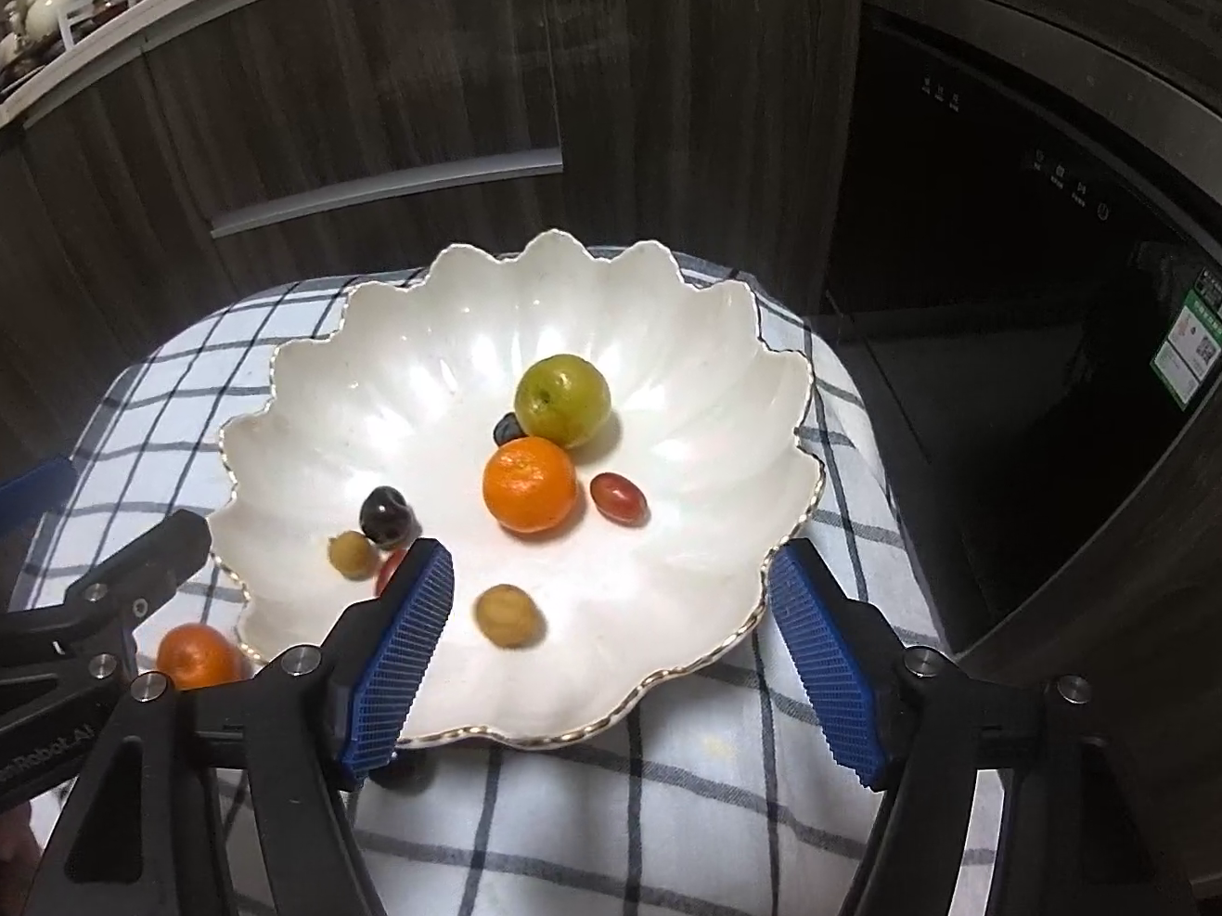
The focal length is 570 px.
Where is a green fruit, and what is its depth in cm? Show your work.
Location: (564, 402)
Endpoints: (519, 384), (609, 414)
Size in the image = √((609 - 519)² + (414 - 384)²) = 95 px
Real size ≈ 4.7 cm
Distance = focal length × real size / size in the image = 570 × 4.7 / 95 = 28.2 cm
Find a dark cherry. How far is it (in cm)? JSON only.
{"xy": [383, 511], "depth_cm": 25.5}
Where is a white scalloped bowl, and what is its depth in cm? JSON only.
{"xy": [399, 398], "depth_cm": 32.8}
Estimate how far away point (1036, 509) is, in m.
0.41
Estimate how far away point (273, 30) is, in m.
0.54
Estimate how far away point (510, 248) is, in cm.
83.3
